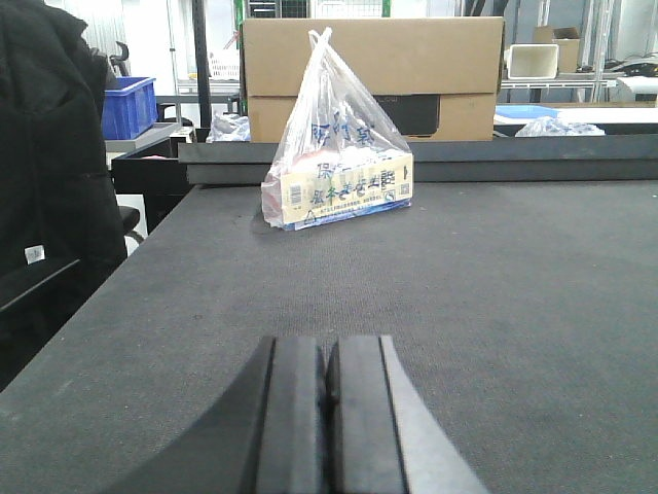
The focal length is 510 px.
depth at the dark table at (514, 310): 465 mm
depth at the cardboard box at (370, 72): 874 mm
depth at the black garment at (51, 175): 899 mm
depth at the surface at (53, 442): 314 mm
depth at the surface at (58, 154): 902 mm
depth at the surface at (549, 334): 424 mm
